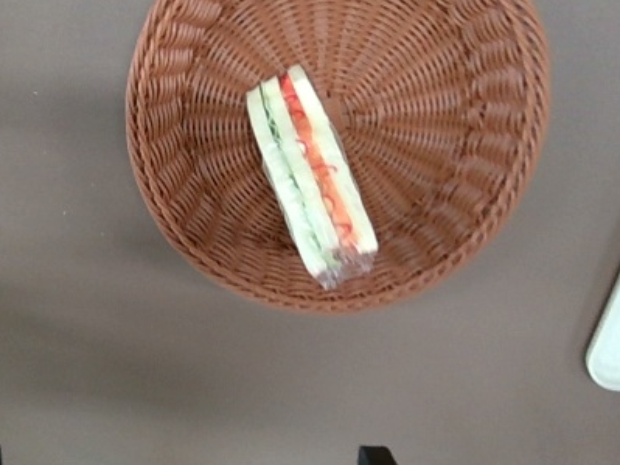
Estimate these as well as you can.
If grasping right here misses the sandwich, should the retry be further to the left or right in the camera view?
[A] right [B] left
A
If someone looks at this photo as it is, which side, left or right, should they search for the basket at [177, 36]?
[A] right [B] left
B
Relative to the basket at [177, 36], is steering to the right a move toward or away from it?
[A] toward [B] away from
B
